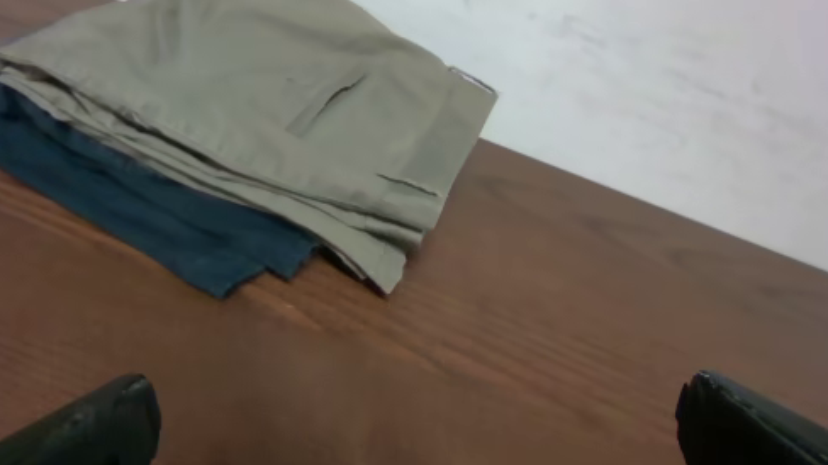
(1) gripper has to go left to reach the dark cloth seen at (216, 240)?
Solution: Yes
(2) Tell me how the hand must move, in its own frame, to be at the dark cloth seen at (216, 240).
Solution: Left: 118 mm, then down: 84 mm, then forward: 205 mm
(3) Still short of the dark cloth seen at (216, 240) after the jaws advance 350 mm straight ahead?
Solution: No
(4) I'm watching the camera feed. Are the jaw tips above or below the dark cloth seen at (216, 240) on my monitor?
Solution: Below
